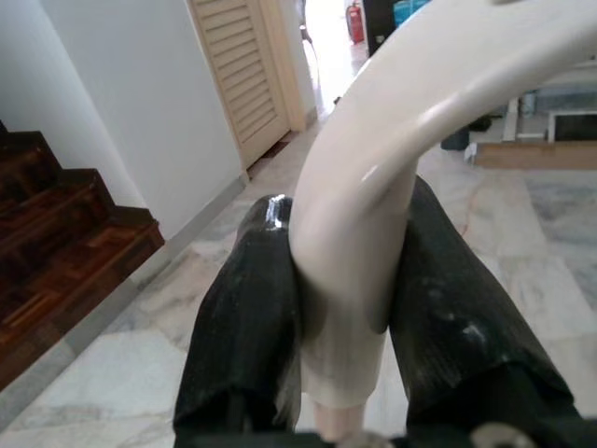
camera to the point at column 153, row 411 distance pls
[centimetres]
The camera is 95.3 cm from the point at column 153, row 411.
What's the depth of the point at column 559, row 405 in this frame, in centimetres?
Approximately 8.3 cm.
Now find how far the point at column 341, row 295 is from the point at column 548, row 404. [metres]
My estimate is 0.055 m.
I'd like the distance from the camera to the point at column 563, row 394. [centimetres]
It's roughly 8.5 cm from the lens.
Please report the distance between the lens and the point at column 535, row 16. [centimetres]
Estimated at 6.9 cm.
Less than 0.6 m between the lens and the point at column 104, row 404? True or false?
False
